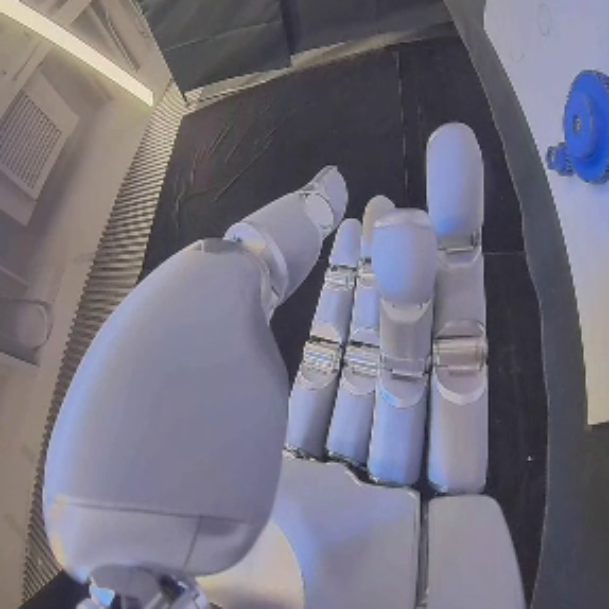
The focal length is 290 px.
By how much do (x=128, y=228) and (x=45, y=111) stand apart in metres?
1.086

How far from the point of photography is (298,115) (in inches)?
41.67

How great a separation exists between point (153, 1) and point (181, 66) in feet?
1.023

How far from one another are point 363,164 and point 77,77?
226.4cm

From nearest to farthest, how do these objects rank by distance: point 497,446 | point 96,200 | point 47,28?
1. point 497,446
2. point 47,28
3. point 96,200

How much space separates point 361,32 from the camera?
39.40 inches

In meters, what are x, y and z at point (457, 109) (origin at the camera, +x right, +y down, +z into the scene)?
(0.529, -0.514, 0.819)

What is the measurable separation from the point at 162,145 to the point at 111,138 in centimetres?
68.3

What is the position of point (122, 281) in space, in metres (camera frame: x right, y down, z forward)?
(-0.869, -0.086, 1.195)

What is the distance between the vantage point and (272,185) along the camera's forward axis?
99.6 cm

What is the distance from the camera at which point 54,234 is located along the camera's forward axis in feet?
4.603

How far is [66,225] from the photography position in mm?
1430

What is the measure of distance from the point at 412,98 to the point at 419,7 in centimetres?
36.1

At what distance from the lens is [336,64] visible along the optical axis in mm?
1069

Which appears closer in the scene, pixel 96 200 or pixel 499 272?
pixel 499 272

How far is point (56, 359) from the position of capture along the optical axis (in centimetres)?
122.2

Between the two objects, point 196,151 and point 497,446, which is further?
point 196,151

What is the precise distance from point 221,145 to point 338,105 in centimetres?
53.6

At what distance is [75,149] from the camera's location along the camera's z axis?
61.93 inches

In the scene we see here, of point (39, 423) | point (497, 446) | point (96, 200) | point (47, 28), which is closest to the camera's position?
point (497, 446)

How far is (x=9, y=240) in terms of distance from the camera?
121.2cm

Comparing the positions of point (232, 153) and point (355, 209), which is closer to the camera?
point (355, 209)

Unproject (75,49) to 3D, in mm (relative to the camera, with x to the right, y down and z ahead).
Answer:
(-1252, -1156, 1024)
